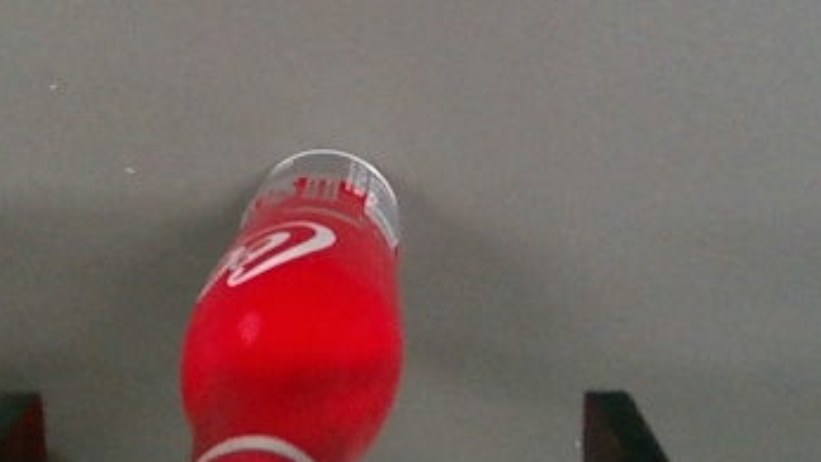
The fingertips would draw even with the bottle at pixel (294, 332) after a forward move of 0.037 meters.
